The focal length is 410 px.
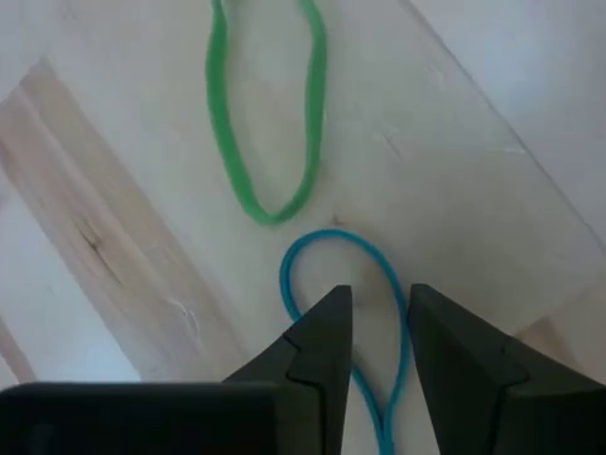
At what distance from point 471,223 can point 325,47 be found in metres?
0.058

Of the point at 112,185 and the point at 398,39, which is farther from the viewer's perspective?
the point at 112,185

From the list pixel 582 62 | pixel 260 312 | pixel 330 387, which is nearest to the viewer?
pixel 330 387

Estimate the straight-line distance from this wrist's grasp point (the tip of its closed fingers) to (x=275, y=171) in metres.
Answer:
0.045

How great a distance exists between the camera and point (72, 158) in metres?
0.131

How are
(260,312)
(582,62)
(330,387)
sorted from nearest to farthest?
(330,387)
(582,62)
(260,312)

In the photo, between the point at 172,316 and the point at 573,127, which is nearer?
the point at 573,127

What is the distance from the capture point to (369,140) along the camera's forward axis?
4.10 inches

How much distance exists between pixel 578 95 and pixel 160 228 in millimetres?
115

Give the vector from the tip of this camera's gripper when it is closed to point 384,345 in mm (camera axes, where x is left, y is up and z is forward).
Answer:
(0, -12, 0)

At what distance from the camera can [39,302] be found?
0.140m

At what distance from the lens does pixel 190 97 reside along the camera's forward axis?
11.8cm

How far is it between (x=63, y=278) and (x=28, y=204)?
0.026m

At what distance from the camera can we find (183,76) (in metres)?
0.118

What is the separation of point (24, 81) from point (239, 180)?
7.7cm

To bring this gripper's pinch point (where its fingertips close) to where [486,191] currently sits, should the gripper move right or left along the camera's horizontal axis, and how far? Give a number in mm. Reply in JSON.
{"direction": "right", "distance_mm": 24}

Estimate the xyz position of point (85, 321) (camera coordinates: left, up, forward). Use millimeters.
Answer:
(68, -30, 136)

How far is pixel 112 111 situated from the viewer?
0.413ft

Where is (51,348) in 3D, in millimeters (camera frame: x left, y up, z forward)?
(81, -39, 141)

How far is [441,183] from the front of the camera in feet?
0.327

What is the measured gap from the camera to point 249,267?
11.7 centimetres

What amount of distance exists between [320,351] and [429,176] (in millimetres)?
55

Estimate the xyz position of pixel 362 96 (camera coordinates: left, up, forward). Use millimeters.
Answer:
(-15, 33, 104)

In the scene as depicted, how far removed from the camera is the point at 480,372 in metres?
0.063

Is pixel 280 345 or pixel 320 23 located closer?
pixel 280 345

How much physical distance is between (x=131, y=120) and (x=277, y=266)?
0.060 meters

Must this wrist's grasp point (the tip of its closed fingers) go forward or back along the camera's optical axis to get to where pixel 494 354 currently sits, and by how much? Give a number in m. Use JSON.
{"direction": "back", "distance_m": 0.042}
